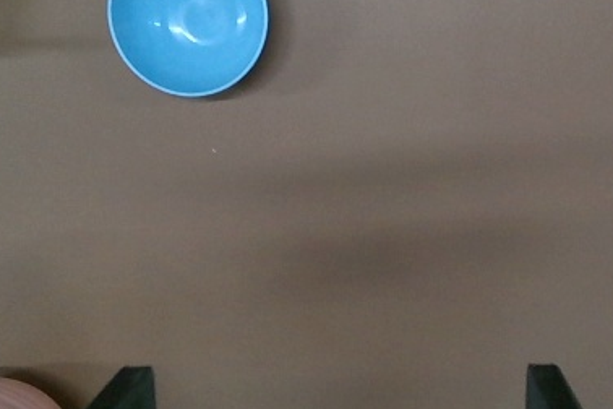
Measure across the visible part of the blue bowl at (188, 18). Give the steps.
Real size ≈ 13.1 cm
Opposite edges: (109, 14), (266, 14)
Size in the image = 266 - 109 = 157 px
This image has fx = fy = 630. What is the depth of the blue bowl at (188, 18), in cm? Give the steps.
Depth = focal length × real size / size in the image = 630 × 13.1 / 157 = 52.6 cm
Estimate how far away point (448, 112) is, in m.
0.58
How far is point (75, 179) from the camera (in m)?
0.60
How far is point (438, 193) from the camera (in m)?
0.59
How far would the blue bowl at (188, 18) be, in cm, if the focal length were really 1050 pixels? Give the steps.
Depth = focal length × real size / size in the image = 1050 × 13.1 / 157 = 87.6 cm
